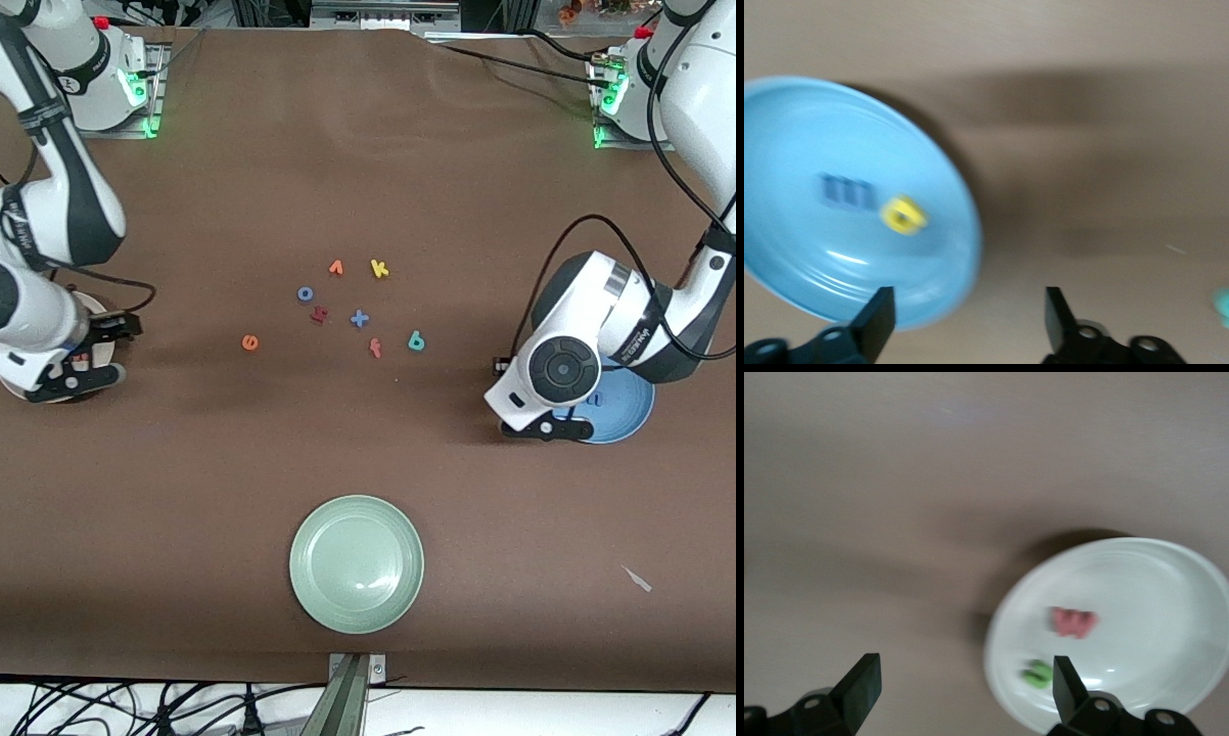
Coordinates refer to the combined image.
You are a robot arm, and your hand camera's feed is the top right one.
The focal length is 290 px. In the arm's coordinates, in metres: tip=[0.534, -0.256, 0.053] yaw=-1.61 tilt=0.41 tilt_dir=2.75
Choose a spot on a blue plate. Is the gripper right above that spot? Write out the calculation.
Blue plate: at (789, 114)
Where the gripper would land: (986, 233)
Offset right in the image ≈ -0.124 m
Offset up in the image ≈ 0.088 m
Image right, in the arm's axes = (cos(yaw), sin(yaw)) = (cos(-1.61), sin(-1.61)) = (-0.039, -0.999)
Image up, in the arm's axes = (-sin(yaw), cos(yaw)) = (0.999, -0.039)
Move = offset right × image right + offset up × image up = -0.124 × (-0.039, -0.999) + 0.088 × (0.999, -0.039) = (0.093, 0.120) m
Target = tip + move = (0.534, -0.256) + (0.093, 0.120) = (0.627, -0.136) m
Length of the move = √(0.093² + 0.120²) = 0.152 m
Lined up (within 0.02 m)? 0.152 ≥ 0.02, so no
